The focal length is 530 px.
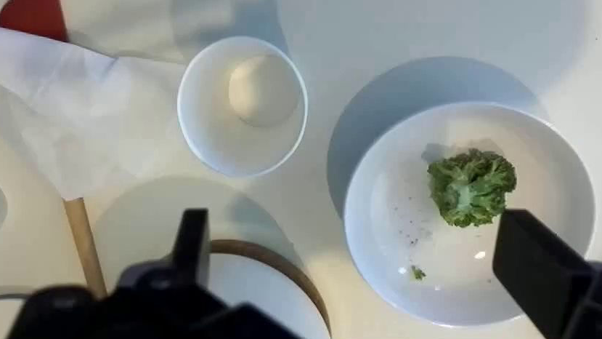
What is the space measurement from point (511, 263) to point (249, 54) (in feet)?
1.02

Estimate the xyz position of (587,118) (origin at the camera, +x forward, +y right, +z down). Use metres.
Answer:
(0.437, 0.220, -0.040)

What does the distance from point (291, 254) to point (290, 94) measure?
0.474 ft

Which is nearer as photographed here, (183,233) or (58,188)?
(183,233)

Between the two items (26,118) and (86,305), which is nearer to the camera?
(86,305)

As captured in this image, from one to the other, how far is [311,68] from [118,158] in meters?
0.19

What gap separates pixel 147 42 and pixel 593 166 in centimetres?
37.6

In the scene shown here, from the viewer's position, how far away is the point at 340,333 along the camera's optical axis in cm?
49.8

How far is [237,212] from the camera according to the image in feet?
1.56

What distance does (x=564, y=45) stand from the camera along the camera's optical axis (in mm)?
426

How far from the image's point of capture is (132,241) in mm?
490

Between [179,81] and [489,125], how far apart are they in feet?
0.83

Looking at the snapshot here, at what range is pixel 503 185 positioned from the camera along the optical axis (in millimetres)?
433

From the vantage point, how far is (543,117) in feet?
1.44

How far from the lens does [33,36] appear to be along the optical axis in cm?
42.9

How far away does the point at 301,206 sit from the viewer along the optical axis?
0.47 metres

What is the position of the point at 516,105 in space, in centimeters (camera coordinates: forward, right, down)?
(43.8, 16.8, -5.1)

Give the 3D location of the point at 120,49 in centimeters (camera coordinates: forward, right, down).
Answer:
(44.7, -15.6, -10.4)

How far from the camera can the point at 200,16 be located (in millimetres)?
438

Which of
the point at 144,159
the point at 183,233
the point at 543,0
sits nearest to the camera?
the point at 183,233

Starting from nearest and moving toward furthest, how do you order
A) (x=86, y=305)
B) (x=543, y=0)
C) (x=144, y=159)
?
(x=86, y=305) → (x=543, y=0) → (x=144, y=159)

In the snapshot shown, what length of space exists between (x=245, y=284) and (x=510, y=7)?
29.7 centimetres

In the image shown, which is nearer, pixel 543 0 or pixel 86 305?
pixel 86 305
